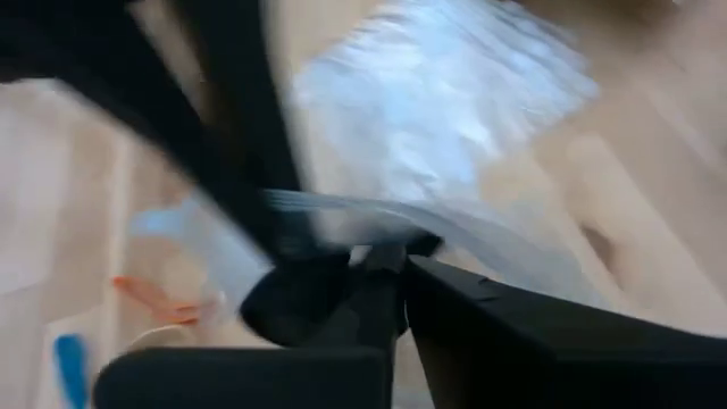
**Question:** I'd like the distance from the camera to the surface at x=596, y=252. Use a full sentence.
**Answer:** The camera's distance to the surface at x=596, y=252 comes out to 20.9 centimeters.

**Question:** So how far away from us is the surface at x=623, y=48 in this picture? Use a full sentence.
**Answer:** From the lens, the surface at x=623, y=48 is about 26.7 centimeters away.

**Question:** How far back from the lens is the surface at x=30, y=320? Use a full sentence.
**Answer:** In camera coordinates, the surface at x=30, y=320 has a depth of 25.6 centimeters.

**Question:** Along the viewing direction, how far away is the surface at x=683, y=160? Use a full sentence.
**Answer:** In this image, the depth of the surface at x=683, y=160 is roughly 22.3 centimeters.

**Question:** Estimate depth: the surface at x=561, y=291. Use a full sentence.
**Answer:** The camera is separated from the surface at x=561, y=291 by 20.4 centimeters.

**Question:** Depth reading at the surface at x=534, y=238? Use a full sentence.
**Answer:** From the viewpoint of this photo, the surface at x=534, y=238 is 21.9 centimeters away.

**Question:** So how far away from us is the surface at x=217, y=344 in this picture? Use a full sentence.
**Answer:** By my estimate, the surface at x=217, y=344 is 23.4 centimeters from the camera.

